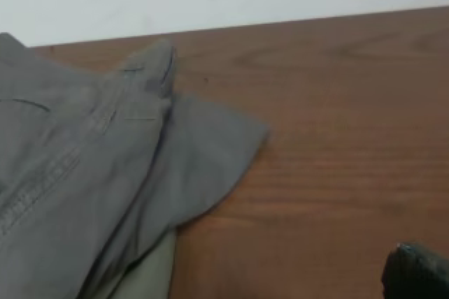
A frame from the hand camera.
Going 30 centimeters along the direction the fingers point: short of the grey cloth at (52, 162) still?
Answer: No.
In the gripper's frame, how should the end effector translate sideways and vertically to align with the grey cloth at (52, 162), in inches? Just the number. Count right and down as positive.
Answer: -2.7, 2.7
